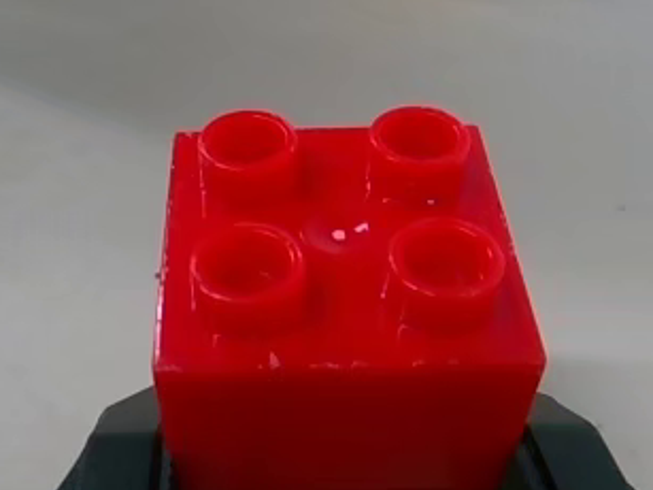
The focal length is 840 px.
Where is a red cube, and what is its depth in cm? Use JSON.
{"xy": [347, 365], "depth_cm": 6.8}
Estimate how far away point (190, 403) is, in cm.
7.1
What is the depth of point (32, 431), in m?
0.12
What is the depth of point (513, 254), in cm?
7.6
